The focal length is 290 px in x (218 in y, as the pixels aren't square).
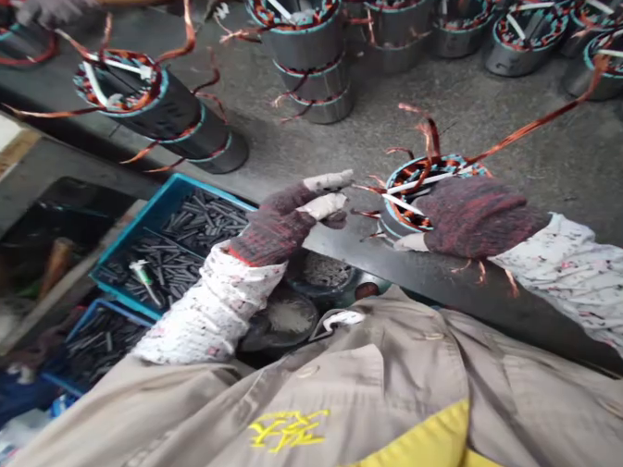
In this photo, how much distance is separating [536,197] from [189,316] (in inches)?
23.44

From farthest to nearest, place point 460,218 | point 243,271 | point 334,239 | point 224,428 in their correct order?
1. point 334,239
2. point 243,271
3. point 460,218
4. point 224,428

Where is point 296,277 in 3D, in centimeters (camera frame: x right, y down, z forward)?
(-5.5, 23.1, 113.9)

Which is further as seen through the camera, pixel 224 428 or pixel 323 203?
pixel 323 203

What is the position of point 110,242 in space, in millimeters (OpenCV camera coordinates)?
(-337, 23, 549)

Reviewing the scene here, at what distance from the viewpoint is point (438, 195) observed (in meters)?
0.26

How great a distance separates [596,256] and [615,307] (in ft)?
0.17

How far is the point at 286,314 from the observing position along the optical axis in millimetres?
1140

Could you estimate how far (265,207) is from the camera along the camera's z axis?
292 millimetres

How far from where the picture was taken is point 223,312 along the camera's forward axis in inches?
11.64

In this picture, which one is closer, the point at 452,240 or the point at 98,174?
the point at 452,240

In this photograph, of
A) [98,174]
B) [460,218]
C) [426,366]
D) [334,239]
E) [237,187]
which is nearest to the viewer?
[426,366]

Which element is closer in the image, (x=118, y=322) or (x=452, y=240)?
(x=452, y=240)

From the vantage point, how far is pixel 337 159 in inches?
23.06

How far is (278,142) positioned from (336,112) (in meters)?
0.14

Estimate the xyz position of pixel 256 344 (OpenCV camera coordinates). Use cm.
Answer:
(-19.2, 53.0, 104.2)

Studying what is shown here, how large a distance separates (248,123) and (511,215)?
1.927 ft

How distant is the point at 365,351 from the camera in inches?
9.18

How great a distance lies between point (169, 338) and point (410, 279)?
1.246 feet

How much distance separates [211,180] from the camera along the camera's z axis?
636 mm

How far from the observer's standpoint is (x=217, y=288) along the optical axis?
29.3cm

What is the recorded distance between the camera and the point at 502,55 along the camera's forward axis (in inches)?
20.05

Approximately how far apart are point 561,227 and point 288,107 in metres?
0.59
